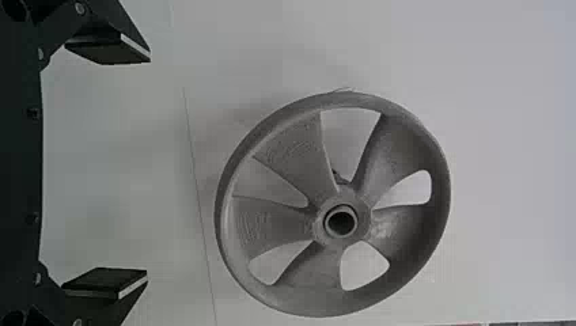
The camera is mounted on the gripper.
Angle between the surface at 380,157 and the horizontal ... 17°
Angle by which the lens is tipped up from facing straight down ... 18°
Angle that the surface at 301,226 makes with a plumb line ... 75°
